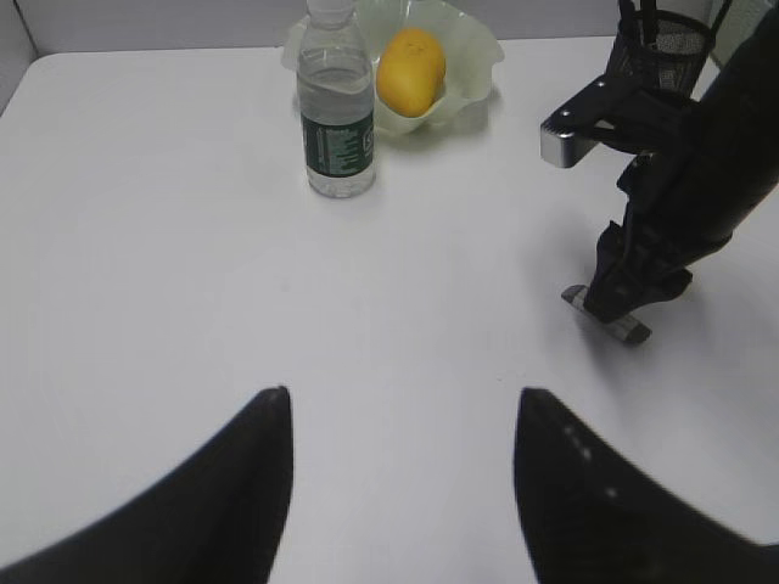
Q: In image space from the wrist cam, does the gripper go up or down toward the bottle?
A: up
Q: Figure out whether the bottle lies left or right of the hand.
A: left
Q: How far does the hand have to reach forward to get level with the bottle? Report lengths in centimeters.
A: 35.5 cm
